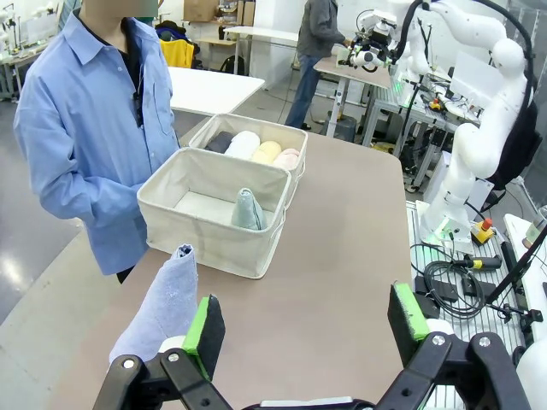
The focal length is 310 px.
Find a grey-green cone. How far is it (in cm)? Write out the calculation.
Pixel: (249, 210)
Endpoints: (249, 190), (249, 229)
Span in pixels = 229 - 190 = 39 px
Real span ≈ 7.3 cm
Depth = focal length · real span / span in pixels = 310 · 7.3 / 39 = 58.0 cm
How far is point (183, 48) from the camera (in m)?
2.835
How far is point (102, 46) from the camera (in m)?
0.522
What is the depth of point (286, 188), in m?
0.642
